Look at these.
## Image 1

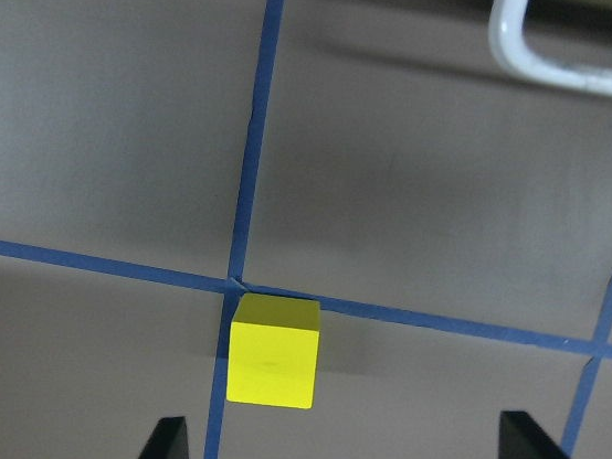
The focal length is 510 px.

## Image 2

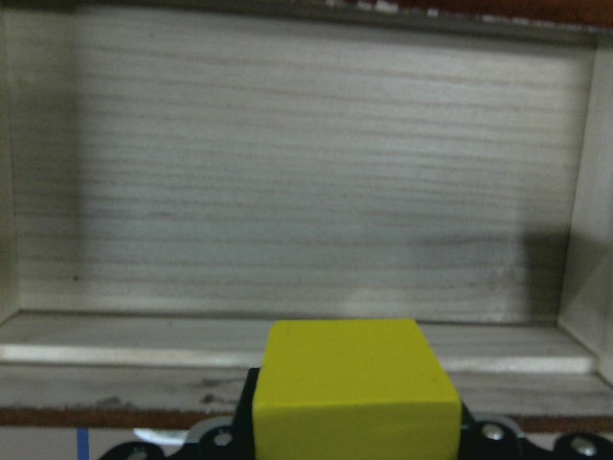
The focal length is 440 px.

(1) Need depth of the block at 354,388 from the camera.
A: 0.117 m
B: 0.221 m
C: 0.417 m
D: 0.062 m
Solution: A
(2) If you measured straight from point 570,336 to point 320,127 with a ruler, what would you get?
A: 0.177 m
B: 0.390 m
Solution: A
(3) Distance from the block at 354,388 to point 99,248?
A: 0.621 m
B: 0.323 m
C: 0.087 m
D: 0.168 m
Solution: D
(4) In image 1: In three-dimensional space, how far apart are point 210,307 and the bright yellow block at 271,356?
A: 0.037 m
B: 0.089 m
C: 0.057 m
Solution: C
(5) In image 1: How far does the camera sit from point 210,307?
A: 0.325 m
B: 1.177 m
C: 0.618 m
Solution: A
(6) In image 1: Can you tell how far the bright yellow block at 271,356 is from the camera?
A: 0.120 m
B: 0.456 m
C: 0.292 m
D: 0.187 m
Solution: C
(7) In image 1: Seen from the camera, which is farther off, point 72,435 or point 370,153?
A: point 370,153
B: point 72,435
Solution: B
